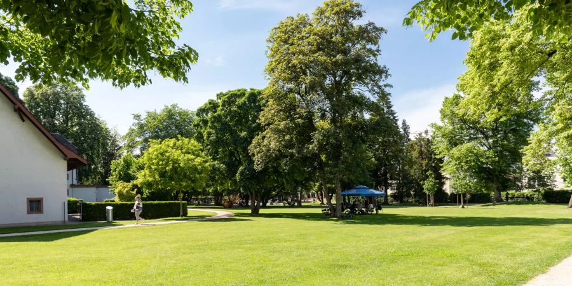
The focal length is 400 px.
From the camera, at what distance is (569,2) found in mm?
6625

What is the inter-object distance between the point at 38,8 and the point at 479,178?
5996 cm

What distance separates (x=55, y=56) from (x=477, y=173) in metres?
57.9

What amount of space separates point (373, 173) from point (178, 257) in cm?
6604

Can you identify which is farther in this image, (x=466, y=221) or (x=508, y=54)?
(x=466, y=221)

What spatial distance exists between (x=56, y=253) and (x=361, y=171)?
24177 millimetres

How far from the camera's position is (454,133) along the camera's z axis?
190 feet

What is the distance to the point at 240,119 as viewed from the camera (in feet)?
136

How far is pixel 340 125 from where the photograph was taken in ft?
103

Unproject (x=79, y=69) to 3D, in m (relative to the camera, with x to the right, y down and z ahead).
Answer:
(-4.04, -1.43, 7.76)

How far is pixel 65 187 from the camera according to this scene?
2747 centimetres

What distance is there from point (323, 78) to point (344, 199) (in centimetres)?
4315

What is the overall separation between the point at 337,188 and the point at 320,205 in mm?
36000

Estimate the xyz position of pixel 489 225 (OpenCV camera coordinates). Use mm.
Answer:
(11357, 4589, 22172)

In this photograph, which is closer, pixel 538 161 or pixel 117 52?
pixel 117 52

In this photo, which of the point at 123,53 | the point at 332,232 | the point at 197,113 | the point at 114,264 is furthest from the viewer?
the point at 197,113

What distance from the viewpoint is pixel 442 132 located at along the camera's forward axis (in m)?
58.5

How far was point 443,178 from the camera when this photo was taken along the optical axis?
69.6 m

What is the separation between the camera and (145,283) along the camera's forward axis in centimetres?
815

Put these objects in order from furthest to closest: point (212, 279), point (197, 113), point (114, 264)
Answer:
point (197, 113) → point (114, 264) → point (212, 279)

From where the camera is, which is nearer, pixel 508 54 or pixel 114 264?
pixel 114 264

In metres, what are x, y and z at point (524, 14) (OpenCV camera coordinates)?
(9.57, -5.16, 15.95)

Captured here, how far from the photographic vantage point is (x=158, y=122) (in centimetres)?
6881
